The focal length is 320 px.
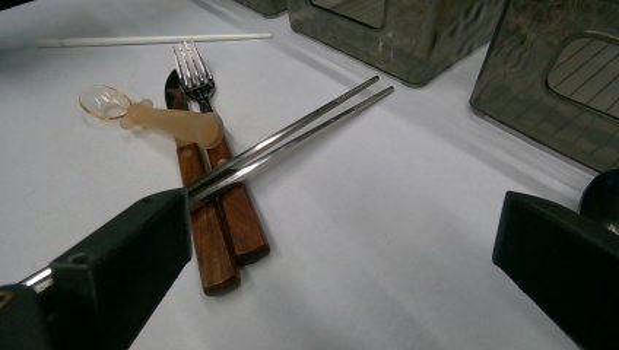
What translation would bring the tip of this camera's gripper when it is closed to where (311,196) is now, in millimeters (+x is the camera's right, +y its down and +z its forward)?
(-8, 5, 56)

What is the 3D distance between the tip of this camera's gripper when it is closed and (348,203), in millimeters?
53

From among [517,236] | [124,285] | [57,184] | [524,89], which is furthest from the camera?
[57,184]

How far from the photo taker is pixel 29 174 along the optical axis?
204mm

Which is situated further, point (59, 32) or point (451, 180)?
point (59, 32)

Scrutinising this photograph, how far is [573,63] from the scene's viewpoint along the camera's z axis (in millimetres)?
210

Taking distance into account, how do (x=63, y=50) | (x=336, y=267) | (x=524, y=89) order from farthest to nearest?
(x=63, y=50)
(x=524, y=89)
(x=336, y=267)

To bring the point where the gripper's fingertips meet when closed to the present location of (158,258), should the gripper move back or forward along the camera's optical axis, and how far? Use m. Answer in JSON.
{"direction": "back", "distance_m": 0.041}

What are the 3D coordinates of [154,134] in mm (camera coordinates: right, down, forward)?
(-107, -28, 217)

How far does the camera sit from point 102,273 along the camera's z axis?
0.181ft

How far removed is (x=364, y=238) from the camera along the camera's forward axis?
14.9 centimetres

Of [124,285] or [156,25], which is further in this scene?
[156,25]

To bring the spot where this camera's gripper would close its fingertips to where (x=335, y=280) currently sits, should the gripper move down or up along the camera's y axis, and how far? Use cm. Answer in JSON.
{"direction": "down", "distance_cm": 3.9}

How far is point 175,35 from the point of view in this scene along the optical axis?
0.317m

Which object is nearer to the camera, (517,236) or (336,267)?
(517,236)

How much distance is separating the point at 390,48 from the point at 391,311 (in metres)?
0.169

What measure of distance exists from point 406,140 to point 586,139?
0.279 feet

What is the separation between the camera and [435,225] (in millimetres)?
150

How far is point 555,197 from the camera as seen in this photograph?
0.154 metres

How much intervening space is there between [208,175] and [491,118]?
0.170m

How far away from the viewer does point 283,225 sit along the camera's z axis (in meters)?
0.159

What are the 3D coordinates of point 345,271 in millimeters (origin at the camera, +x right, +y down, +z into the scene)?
(16, 43, 140)

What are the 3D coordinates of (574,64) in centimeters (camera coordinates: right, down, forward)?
(17.5, -7.3, 20.9)

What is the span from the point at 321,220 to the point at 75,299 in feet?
0.376

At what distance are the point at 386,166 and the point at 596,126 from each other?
0.098 meters

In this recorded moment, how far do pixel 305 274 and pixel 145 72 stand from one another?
0.237 m

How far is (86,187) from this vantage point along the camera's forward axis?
19.1cm
